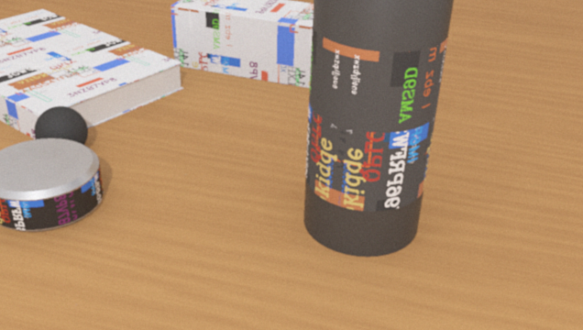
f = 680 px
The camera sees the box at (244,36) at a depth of 72 cm.
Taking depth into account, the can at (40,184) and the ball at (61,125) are 9 cm apart.
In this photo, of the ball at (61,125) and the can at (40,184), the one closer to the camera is the can.
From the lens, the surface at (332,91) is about 43 cm away.
